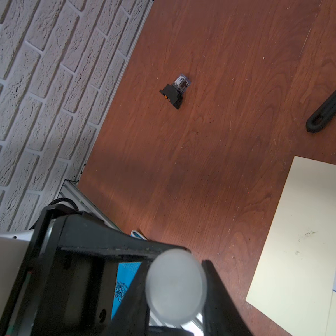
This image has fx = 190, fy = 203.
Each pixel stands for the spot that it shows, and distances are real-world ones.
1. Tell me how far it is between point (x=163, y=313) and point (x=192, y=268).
Approximately 2cm
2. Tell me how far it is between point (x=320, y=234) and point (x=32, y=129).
Approximately 72cm
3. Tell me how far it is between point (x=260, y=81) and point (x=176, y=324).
Approximately 39cm
